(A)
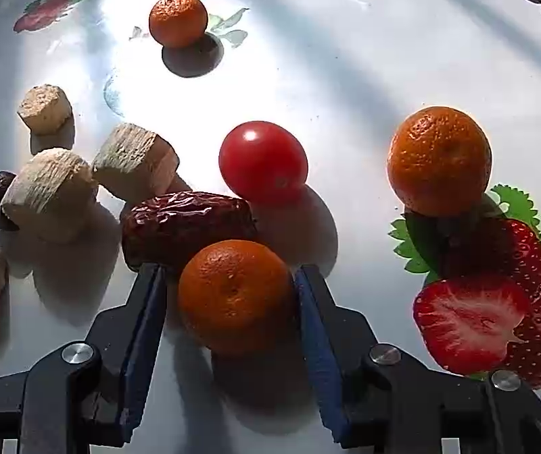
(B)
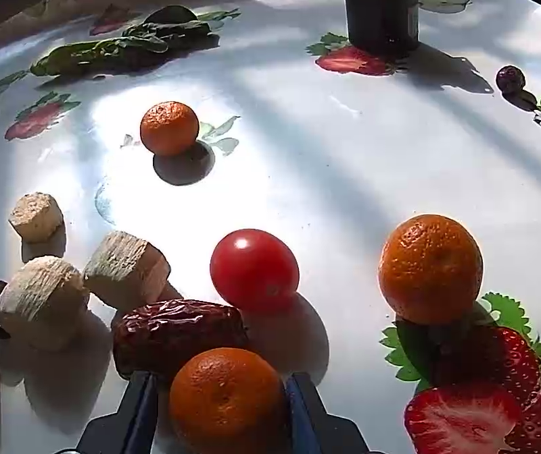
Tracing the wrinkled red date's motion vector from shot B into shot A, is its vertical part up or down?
up
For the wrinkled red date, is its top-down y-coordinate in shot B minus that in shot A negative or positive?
positive
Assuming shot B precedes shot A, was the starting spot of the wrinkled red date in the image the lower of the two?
yes
